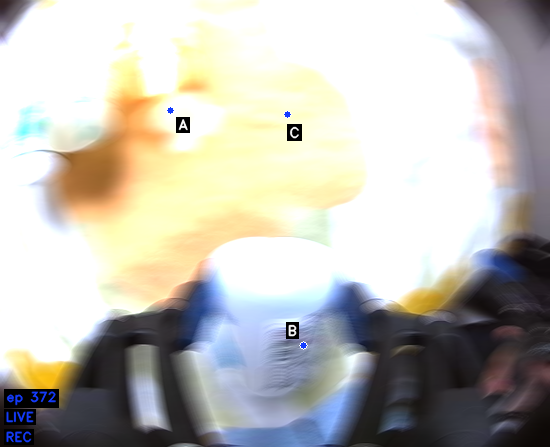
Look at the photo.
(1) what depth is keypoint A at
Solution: Roughly 4.6 inches from the viewpoint.
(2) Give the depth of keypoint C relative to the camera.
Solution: 5.2 inches from the camera.
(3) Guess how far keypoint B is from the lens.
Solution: About 3.3 inches from the camera.
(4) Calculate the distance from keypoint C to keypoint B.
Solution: approx 5.3 inches
